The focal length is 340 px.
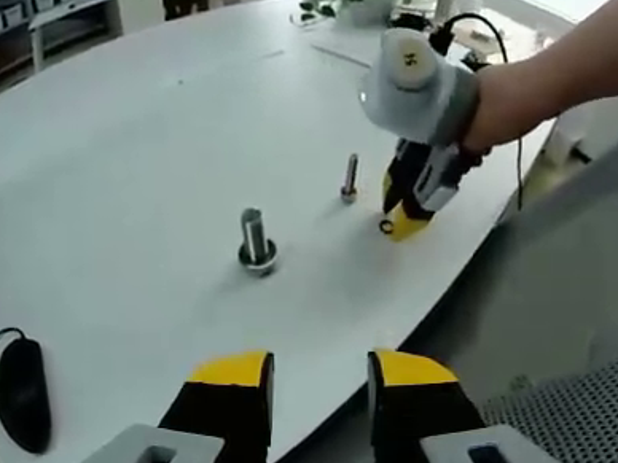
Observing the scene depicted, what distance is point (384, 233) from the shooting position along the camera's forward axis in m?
0.349

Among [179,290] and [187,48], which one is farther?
[187,48]

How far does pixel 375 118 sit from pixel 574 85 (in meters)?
0.157

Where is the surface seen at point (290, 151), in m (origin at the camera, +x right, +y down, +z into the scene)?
(-0.024, -0.105, 0.437)

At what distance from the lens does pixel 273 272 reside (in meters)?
0.315

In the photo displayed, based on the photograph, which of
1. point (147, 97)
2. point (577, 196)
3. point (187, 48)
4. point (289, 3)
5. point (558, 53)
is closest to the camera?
point (558, 53)

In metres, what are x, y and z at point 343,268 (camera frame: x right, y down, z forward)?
(0.033, 0.035, 0.321)

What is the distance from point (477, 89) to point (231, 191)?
0.283m

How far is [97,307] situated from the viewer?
0.907 ft

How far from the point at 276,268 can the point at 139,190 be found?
0.690 feet

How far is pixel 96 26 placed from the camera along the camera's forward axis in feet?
11.619

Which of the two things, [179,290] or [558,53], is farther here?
[179,290]

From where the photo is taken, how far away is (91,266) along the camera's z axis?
1.006 feet

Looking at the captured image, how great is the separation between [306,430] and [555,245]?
276 mm

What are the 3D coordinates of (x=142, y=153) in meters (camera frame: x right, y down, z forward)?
(-0.240, -0.108, 0.433)

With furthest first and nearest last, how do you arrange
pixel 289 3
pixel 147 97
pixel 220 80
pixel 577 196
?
pixel 289 3
pixel 220 80
pixel 147 97
pixel 577 196

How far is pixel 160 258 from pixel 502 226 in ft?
1.294

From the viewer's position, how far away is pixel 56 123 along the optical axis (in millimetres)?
501

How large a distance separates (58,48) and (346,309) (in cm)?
551.8

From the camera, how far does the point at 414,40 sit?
0.180 metres

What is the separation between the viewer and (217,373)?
0.308 feet

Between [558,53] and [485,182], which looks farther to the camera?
[485,182]

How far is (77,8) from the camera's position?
185.6cm
